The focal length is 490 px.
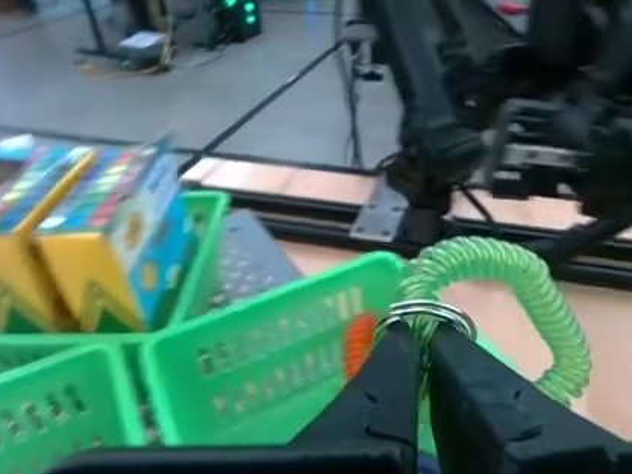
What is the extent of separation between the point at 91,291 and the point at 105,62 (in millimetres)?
4688

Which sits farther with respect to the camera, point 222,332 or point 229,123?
point 229,123

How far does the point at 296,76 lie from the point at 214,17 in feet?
4.129

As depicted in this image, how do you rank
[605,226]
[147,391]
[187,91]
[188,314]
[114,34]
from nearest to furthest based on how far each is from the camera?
[147,391], [188,314], [605,226], [187,91], [114,34]

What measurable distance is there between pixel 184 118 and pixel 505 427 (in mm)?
3408

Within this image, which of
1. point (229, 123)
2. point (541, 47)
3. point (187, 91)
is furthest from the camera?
point (187, 91)

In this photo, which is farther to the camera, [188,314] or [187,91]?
[187,91]

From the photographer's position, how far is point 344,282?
0.221m

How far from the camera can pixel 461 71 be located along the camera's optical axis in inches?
16.05

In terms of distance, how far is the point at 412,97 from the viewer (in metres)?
0.473

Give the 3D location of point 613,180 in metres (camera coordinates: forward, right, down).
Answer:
(0.252, 0.163, -0.031)

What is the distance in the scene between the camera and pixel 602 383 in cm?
39.0

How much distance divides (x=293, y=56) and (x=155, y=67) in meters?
1.104

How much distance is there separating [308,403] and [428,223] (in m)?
0.348

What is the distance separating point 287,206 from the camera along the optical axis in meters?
0.647

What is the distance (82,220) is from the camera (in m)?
0.190

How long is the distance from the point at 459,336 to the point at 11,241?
16.8 centimetres

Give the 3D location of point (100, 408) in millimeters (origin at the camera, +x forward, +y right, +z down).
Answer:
(201, -84, 67)

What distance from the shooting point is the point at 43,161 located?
0.231m

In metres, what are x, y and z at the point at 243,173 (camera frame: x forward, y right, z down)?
(0.755, -0.106, -0.094)

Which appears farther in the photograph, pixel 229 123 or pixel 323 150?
pixel 229 123

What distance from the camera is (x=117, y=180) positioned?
0.696ft

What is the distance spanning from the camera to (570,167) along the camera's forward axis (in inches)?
10.32
